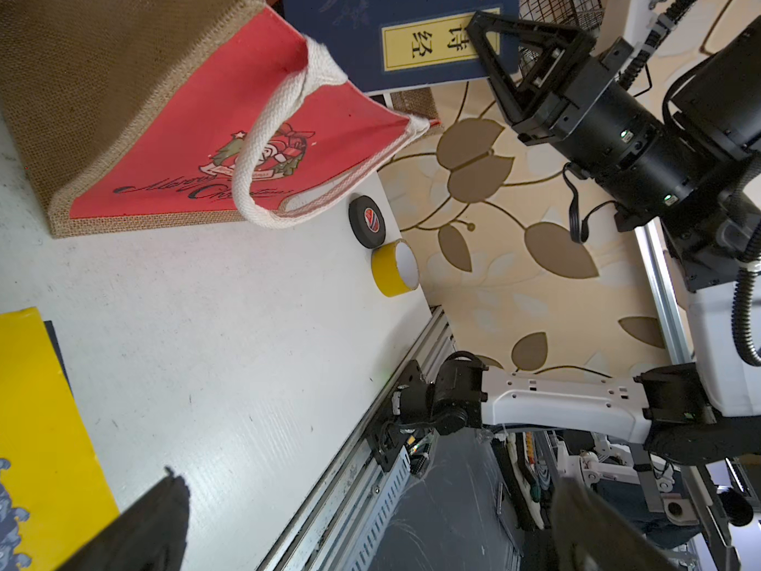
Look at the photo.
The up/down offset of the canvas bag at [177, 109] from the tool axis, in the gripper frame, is 7.9 cm up.
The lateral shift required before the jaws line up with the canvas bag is 11.2 cm to the left.
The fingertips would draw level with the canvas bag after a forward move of 16.9 cm.
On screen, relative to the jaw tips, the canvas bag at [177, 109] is higher.
